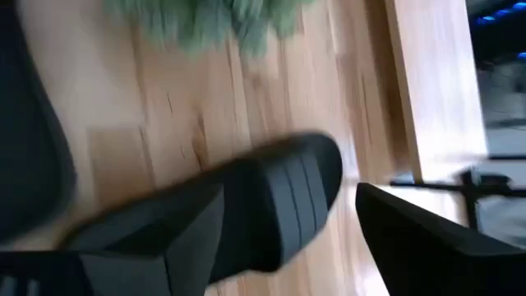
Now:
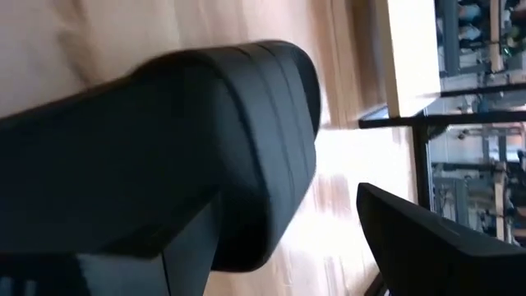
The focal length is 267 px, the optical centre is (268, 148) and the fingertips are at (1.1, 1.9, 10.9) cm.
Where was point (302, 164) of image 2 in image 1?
[312, 220]
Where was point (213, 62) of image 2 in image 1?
[259, 161]
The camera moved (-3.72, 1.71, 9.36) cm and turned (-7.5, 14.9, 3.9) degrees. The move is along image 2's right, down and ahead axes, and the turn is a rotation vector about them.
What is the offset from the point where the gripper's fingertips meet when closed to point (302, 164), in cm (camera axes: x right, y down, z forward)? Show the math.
Same point in image 1: (312, 220)
Lens distortion: small
Corrected for the turn = (312, 220) rotated by (7.5, -14.9, -3.9) degrees = (245, 182)
Disparity in x = 245 - 302 = -57 px
Pixels from centre = 245 - 268 = -23 px
Depth = (focal length * move right - pixels from centre * move ahead) / disparity = (267 * (-3.72) - (-23) * 9.36) / (-57) = (-993.24 - (-215.28)) / (-57) = -777.96 / (-57) = 13.6 cm
Right of the camera = (x - centre x) * depth / focal length = (302 - 268) * 13.6 / 267 = 1.7 cm
Down from the camera = (y - centre y) * depth / focal length = (164 - 148) * 13.6 / 267 = 0.8 cm
Offset = (right, down, depth) - fingertips = (1.7, 0.8, 13.6) - (1.1, 1.9, 10.9) = (0.6, -1.1, 2.7) cm
Between the fingers? no
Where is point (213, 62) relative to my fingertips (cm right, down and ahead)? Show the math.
Same point in image 1: (259, 161)
Lens distortion: small
Corrected for the turn = (259, 161) rotated by (7.5, -14.9, -3.9) degrees = (187, 129)
Disparity in y = 129 - 62 = 67 px
Pixels from centre = 129 - 148 = -19 px
Depth = (focal length * move down - pixels from centre * move ahead) / disparity = (267 * 1.71 - (-19) * 9.36) / 67 = (456.57 - (-177.84)) / 67 = 634.41 / 67 = 9.5 cm
Right of the camera = (x - centre x) * depth / focal length = (213 - 268) * 9.5 / 267 = -2.0 cm
Down from the camera = (y - centre y) * depth / focal length = (62 - 148) * 9.5 / 267 = -3.1 cm
Offset = (right, down, depth) - fingertips = (-2.0, -3.1, 9.5) - (1.1, 1.9, 10.9) = (-3.1, -5.0, -1.4) cm
Between the fingers? no
